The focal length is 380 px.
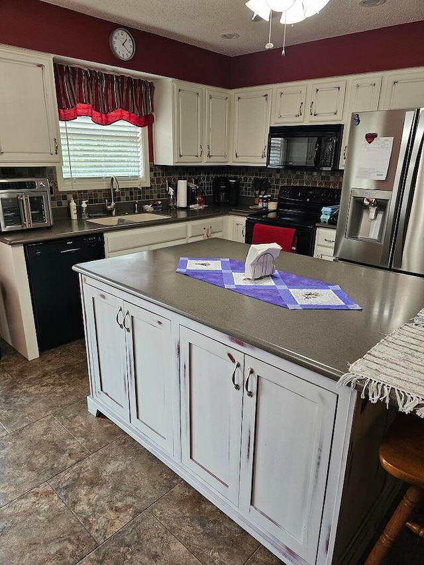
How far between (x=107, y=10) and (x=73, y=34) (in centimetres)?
33

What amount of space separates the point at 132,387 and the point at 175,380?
14.8 inches

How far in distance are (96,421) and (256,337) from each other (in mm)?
1459

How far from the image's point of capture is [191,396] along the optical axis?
1609 mm

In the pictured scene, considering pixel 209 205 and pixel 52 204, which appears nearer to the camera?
pixel 52 204

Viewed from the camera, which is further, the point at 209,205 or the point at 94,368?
the point at 209,205

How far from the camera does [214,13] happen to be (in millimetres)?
3047

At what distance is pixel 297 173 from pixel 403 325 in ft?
10.7

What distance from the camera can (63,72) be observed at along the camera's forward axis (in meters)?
3.25

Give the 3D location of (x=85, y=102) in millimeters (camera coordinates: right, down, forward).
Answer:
(-1150, -1633, 3447)

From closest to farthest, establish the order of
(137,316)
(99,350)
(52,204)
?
(137,316) → (99,350) → (52,204)

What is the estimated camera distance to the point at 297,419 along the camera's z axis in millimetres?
1244

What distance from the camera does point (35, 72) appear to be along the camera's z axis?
110 inches

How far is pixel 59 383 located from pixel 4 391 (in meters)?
0.35

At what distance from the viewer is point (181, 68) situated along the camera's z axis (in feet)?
12.8

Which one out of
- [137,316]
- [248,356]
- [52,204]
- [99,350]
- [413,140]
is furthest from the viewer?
[52,204]

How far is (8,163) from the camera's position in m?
2.79

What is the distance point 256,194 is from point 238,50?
155cm

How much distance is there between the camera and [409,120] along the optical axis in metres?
2.66

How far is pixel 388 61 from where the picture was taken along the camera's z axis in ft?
11.0

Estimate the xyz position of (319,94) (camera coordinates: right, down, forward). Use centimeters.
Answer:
(104, -181, 367)

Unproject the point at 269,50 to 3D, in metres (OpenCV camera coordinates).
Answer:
(0.61, -2.47, 4.04)

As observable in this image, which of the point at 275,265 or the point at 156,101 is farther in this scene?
the point at 156,101
